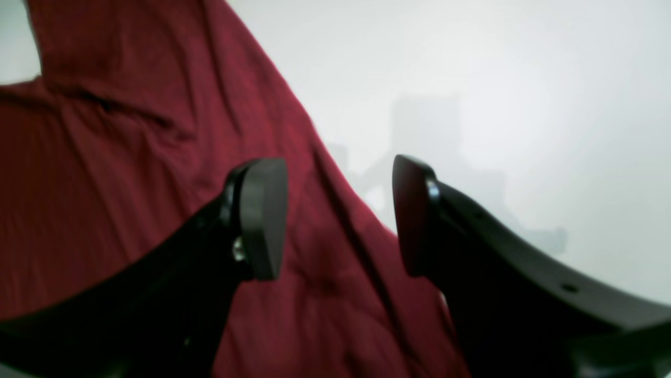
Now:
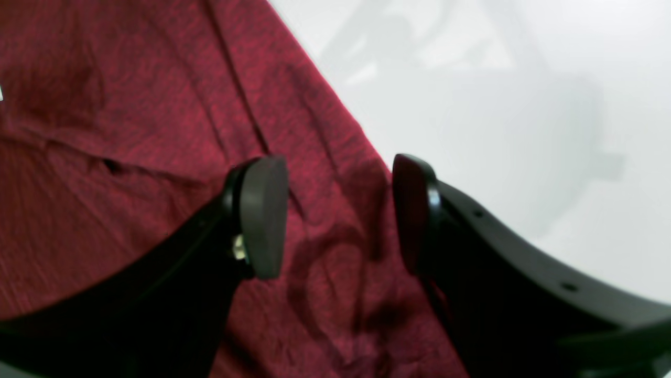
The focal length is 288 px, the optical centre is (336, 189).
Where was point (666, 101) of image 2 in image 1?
[537, 59]
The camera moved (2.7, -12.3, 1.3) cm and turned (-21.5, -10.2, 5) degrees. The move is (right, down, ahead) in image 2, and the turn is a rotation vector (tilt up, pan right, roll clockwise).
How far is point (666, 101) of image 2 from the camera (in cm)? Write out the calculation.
Same point in image 1: (537, 59)
Lens distortion: too large to triangulate
Depth ≈ 10.3 cm
